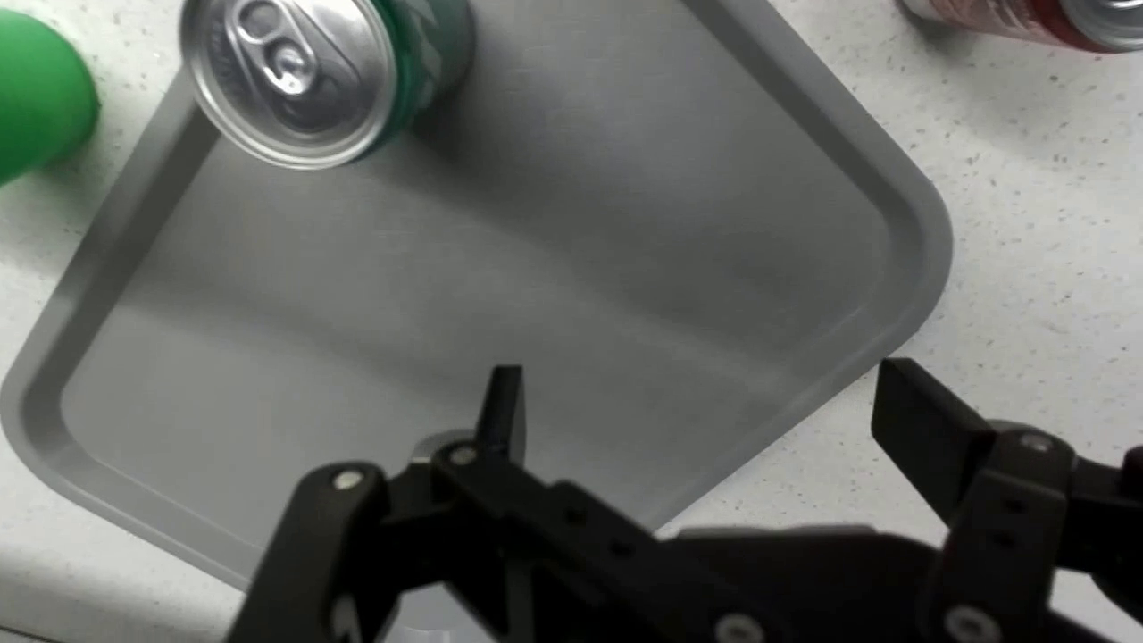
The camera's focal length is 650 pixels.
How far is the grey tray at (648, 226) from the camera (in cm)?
29.5
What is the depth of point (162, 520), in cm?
37.6
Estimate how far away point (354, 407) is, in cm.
34.1
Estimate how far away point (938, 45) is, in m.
0.26
